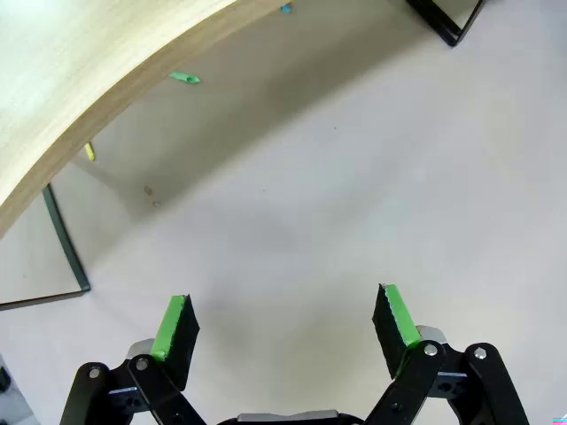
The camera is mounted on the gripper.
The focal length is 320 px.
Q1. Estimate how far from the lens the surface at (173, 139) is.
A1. Approx. 0.252 m.

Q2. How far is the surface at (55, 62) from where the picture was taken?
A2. Approx. 0.089 m.

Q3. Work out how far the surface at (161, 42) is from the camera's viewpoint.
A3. Approx. 0.083 m.

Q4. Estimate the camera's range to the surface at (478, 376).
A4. Approx. 0.076 m.

